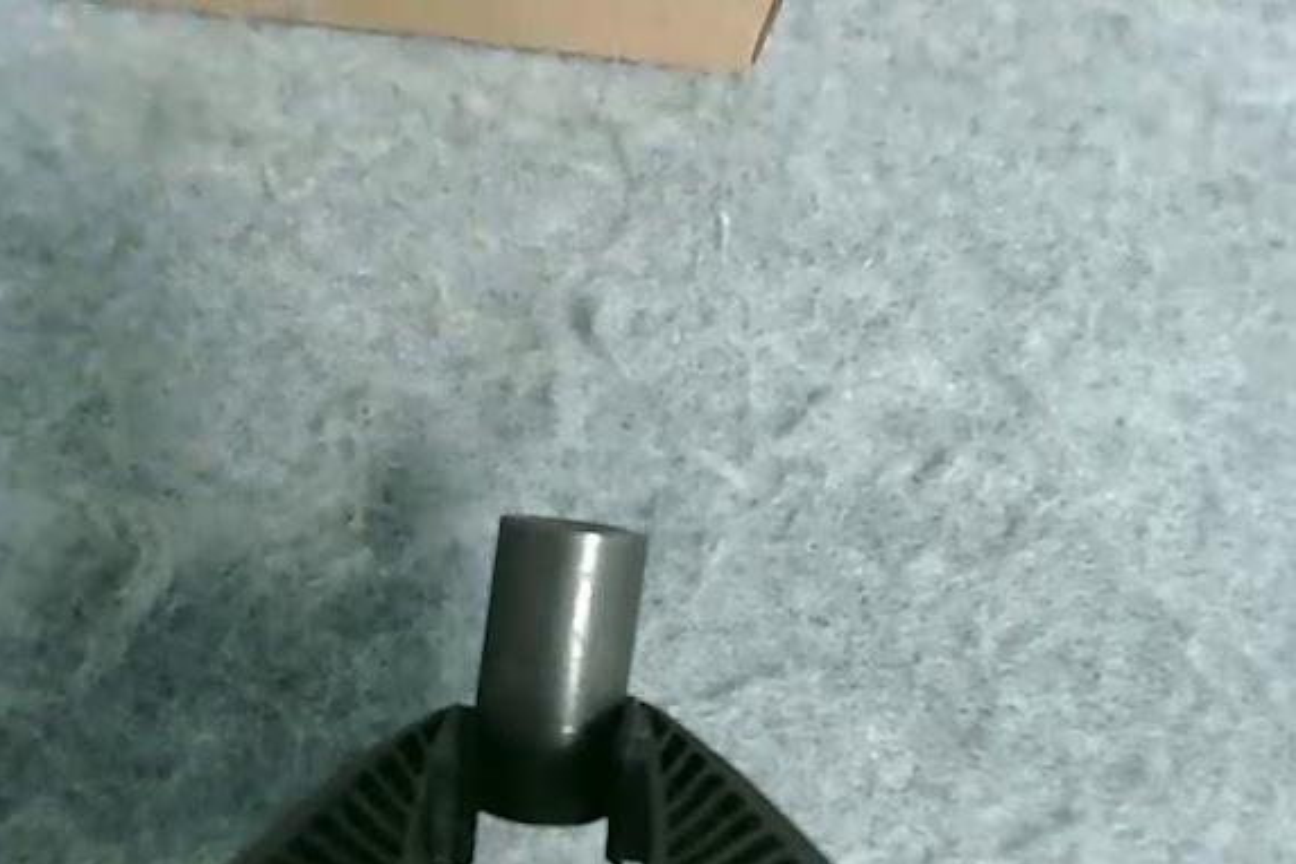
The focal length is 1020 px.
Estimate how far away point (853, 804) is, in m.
0.173
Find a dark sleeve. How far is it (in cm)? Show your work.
Location: (564, 645)
Edges: (534, 824), (575, 522)
Size in the image = √((575 - 534)² + (824 - 522)²) = 305 px
Physical size ≈ 3.7 cm
Distance = focal length · physical size / size in the image = 1020 · 3.7 / 305 = 12.4 cm
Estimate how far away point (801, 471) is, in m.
0.193
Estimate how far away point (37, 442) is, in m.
0.175
